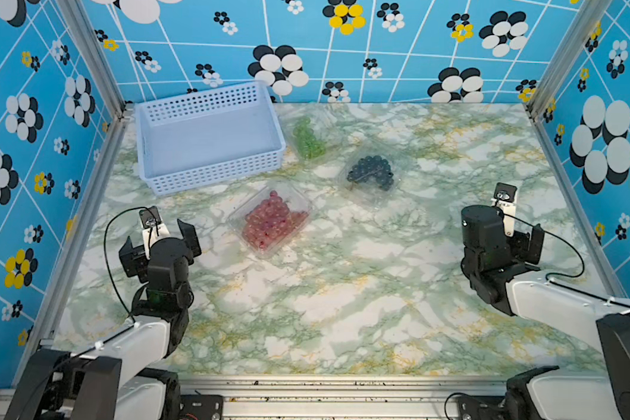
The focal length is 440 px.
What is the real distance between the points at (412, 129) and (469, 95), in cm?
20.6
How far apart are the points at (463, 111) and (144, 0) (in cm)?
87.9
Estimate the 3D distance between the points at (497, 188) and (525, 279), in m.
0.20
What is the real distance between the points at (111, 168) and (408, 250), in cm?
75.9
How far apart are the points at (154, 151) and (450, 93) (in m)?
0.82
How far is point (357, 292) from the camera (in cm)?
90.0
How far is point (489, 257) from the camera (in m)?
0.71
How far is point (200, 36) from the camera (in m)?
1.10
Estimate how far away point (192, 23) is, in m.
1.07
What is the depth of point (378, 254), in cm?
96.5
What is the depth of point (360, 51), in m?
1.13
